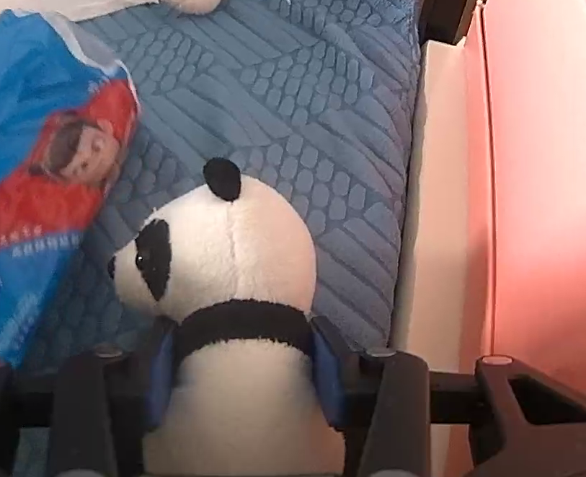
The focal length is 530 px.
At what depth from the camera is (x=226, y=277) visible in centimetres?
13.0

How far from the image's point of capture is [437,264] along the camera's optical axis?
244 mm

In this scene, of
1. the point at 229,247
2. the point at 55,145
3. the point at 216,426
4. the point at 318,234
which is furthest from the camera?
the point at 318,234

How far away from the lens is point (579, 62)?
15.6 centimetres

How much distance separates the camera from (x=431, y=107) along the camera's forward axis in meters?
0.298

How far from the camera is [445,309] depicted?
0.763ft

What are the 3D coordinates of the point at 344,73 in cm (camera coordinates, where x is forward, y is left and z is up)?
(29.1, -3.0, 9.2)

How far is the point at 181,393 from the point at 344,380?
1.44 inches

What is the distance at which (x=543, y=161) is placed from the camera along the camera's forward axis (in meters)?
0.177

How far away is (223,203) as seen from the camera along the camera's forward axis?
137mm

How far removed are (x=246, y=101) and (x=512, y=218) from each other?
147 mm

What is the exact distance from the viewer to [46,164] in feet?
0.610

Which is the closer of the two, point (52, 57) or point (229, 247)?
point (229, 247)

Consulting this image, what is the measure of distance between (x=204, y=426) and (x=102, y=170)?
0.127 meters

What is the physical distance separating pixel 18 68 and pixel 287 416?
6.77 inches

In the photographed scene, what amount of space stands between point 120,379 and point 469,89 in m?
0.273

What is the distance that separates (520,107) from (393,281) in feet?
0.305

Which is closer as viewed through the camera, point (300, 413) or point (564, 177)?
point (300, 413)

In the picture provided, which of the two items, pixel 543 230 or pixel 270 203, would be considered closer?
pixel 270 203

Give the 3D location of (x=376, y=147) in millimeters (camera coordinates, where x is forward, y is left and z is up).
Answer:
(266, -42, 45)

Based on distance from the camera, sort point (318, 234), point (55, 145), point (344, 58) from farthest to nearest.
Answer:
point (344, 58), point (318, 234), point (55, 145)

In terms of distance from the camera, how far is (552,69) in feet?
0.591

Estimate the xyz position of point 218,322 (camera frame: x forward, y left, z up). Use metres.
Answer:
(0.121, 0.017, -0.019)
